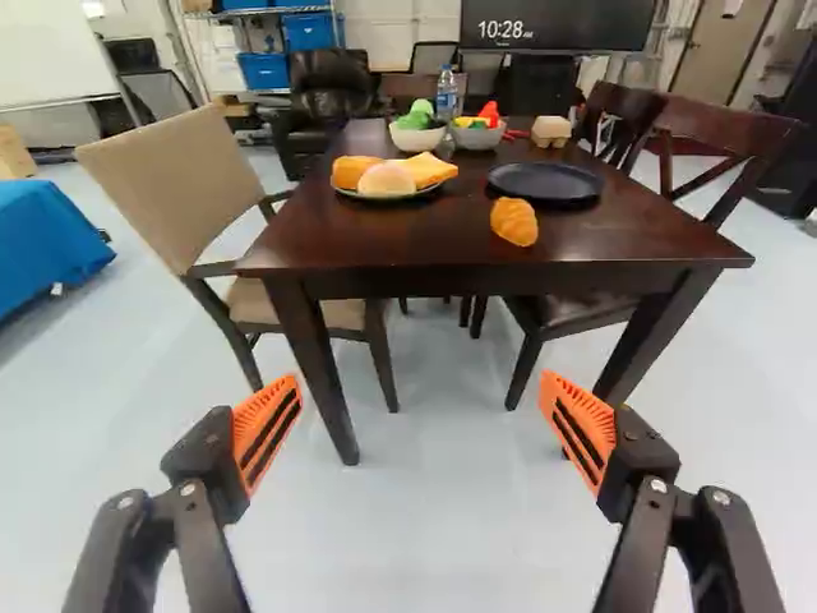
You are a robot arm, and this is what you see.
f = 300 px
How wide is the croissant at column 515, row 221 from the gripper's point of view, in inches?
approximately 2.9 inches
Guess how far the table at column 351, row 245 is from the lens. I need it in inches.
approximately 18.5 inches
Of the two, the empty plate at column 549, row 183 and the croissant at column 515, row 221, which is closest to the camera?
the croissant
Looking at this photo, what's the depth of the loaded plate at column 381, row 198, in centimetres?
approximately 59.7 centimetres
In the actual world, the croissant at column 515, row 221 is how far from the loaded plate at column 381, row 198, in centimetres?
approximately 27.1 centimetres
